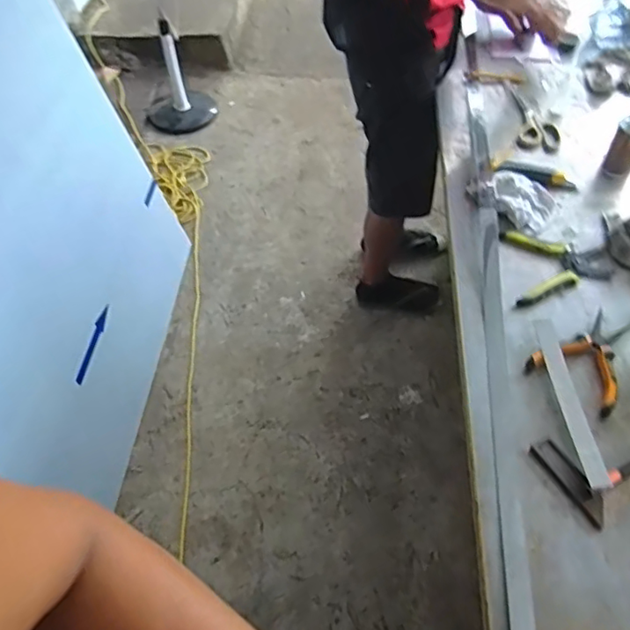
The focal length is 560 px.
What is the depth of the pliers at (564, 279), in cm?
80.8
